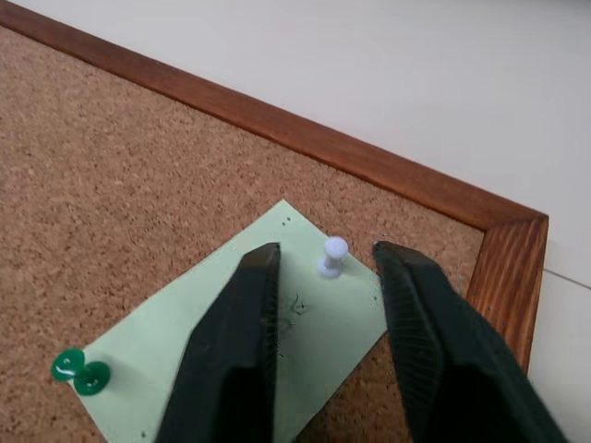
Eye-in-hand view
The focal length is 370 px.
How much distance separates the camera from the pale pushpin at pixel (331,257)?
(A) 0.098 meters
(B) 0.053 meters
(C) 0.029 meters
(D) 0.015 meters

(A) 0.098 meters

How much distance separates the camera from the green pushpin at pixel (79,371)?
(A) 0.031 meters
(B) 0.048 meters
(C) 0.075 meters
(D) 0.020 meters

(C) 0.075 meters

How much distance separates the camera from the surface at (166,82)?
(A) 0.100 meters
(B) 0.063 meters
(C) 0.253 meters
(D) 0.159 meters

(D) 0.159 meters

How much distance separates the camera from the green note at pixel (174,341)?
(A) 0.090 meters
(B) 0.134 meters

(A) 0.090 meters

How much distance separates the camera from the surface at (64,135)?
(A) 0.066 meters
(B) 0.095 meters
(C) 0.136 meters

(C) 0.136 meters

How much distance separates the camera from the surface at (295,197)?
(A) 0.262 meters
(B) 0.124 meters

(B) 0.124 meters

